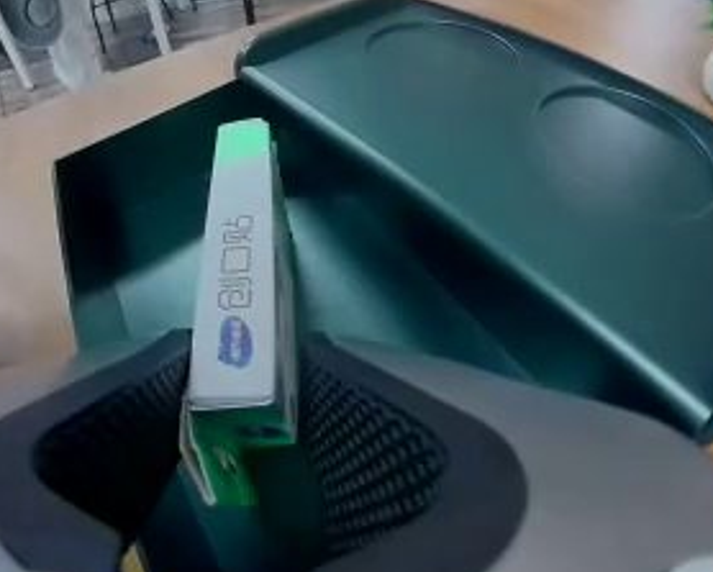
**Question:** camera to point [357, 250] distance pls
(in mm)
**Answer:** 196 mm

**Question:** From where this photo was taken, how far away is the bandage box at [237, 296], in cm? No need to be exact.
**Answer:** 11 cm

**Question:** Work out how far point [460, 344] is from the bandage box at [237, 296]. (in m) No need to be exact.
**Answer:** 0.10 m

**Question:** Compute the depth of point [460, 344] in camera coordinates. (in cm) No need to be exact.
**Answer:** 17 cm

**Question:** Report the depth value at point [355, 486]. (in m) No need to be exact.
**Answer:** 0.10 m

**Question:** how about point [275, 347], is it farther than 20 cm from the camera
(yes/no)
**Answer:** no

